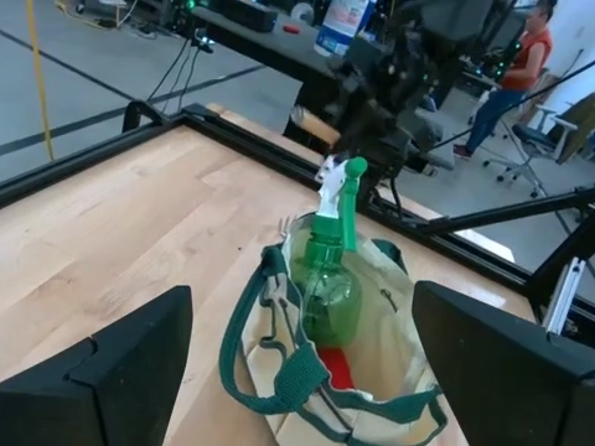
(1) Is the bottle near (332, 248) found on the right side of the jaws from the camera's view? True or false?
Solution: true
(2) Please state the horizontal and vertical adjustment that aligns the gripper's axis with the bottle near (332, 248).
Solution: 51 millimetres to the right / 85 millimetres down
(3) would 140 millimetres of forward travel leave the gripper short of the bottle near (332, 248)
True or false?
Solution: true
